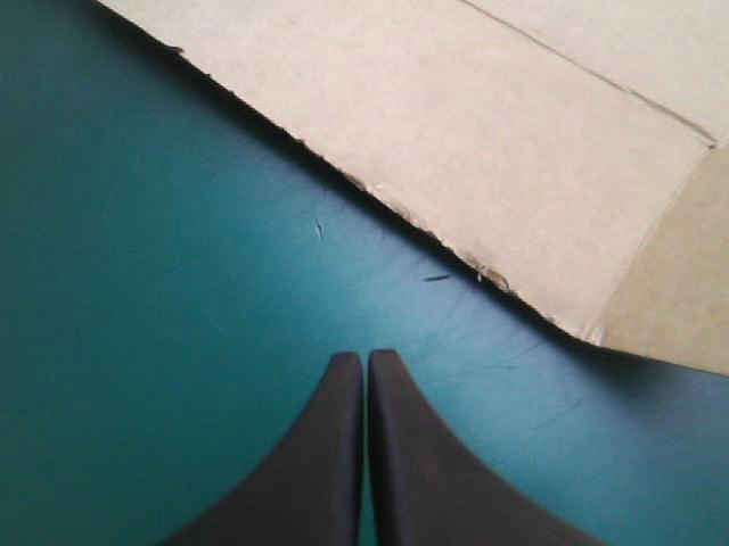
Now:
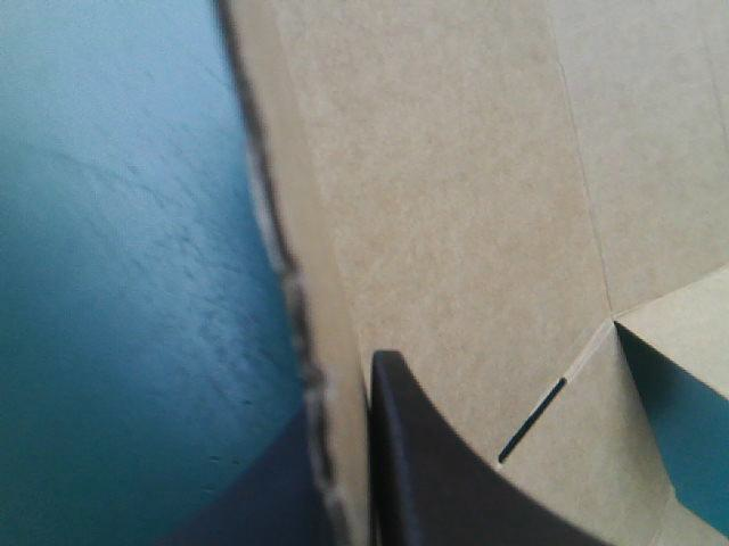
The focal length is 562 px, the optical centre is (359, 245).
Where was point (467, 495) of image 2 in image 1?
on the gripper
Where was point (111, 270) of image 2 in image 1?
out of view
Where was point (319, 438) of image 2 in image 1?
on the gripper
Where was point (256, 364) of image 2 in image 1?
out of view
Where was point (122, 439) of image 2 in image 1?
out of view
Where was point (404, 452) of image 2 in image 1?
on the gripper
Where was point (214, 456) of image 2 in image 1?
out of view
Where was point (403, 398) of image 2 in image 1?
on the gripper
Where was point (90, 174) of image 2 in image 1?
out of view
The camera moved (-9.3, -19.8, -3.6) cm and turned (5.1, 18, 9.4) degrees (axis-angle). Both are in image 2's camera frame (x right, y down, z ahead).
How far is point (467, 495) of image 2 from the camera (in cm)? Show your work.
Match in image 1: it moves with the camera, so can't triangulate
Depth by eye ≈ 6.8 cm
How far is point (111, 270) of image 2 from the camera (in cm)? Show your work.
Match in image 1: out of view, so can't triangulate
Depth by eye ≈ 30.4 cm
